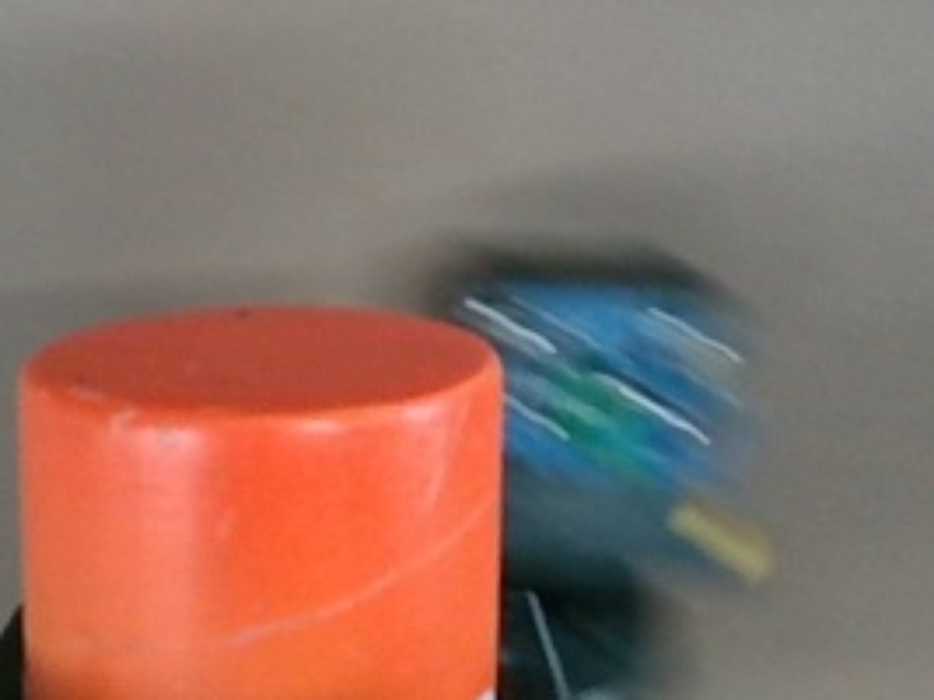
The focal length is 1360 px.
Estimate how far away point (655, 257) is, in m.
0.199
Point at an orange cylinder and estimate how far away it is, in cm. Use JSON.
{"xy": [257, 488], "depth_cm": 10.8}
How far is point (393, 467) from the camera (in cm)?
11.2
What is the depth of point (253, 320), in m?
0.149
